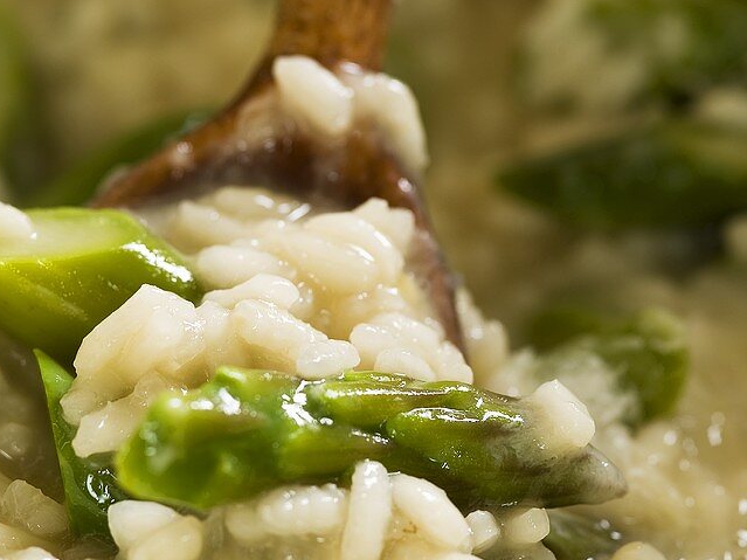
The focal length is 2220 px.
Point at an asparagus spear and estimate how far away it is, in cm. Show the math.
Location: (346, 433)
Endpoints: (135, 433), (617, 471)
Size in pixels = √((617 - 135)² + (471 - 433)²) = 483 px
Actual size ≈ 4.0 cm
Distance from the camera = focal length × actual size / size in pixels = 2220 × 4.0 / 483 = 18.4 cm
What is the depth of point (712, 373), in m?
0.24
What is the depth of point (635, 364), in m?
0.22
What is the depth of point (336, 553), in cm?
18.2
